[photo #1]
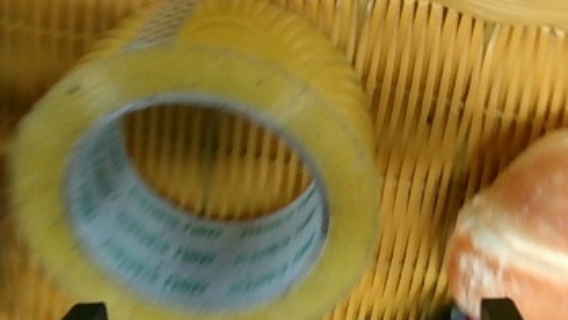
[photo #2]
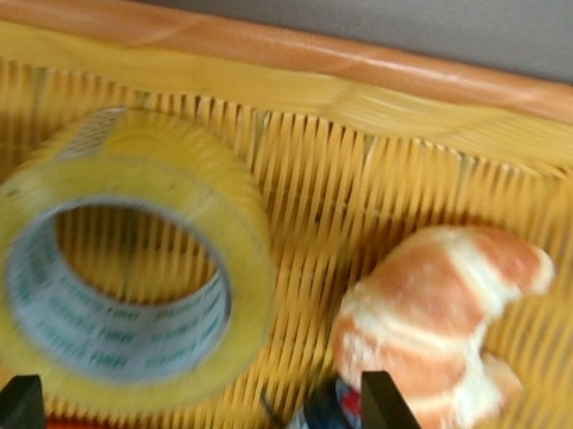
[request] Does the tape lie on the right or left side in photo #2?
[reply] left
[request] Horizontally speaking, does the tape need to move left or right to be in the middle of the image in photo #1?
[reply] right
